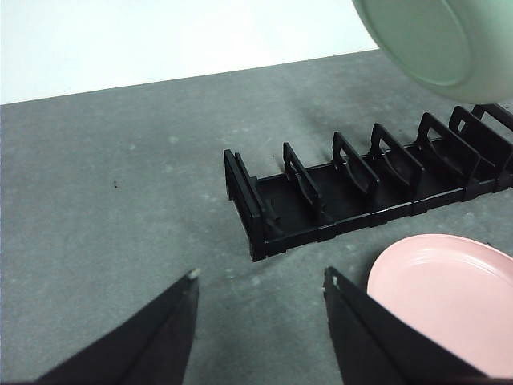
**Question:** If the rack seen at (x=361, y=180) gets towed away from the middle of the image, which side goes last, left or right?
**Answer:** left

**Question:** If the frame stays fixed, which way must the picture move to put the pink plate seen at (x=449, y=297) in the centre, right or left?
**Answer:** left

